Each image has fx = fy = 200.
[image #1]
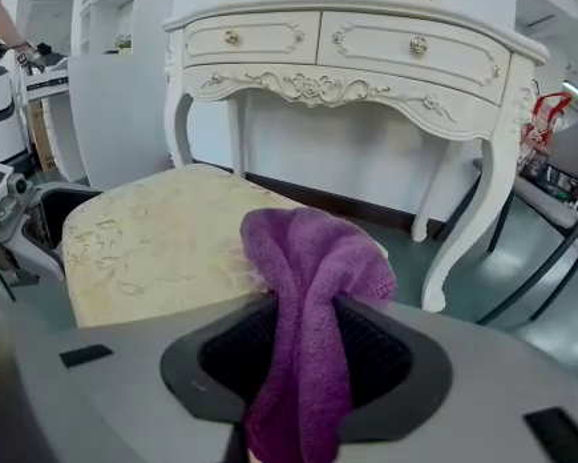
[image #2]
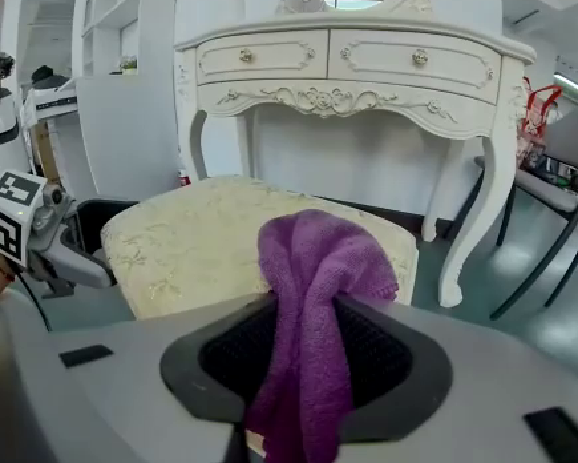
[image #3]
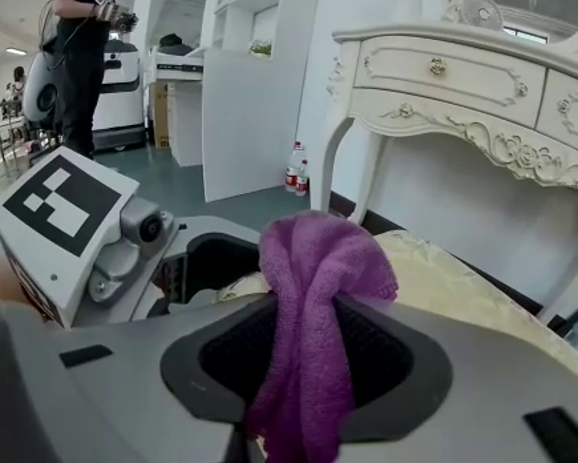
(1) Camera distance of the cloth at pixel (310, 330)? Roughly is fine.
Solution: 4in
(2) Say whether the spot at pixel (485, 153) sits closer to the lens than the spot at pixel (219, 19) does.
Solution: yep
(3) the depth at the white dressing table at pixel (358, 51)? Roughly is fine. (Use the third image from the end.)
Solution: 11in
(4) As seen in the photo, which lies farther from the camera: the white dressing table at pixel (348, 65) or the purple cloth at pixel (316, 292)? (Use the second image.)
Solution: the white dressing table
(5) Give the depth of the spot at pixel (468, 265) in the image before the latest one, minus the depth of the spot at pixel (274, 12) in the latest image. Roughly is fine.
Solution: -8in
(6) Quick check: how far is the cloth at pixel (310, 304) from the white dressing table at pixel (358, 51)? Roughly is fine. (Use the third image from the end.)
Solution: 17in
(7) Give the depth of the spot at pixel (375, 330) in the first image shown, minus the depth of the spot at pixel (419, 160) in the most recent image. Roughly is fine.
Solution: -24in
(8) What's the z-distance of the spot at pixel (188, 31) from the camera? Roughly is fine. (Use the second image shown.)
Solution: 29in
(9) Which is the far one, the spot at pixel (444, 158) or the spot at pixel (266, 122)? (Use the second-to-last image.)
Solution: the spot at pixel (266, 122)
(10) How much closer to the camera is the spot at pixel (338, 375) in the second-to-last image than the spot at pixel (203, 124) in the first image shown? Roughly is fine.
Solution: 35in
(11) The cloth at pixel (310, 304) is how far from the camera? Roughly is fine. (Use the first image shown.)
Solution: 4in
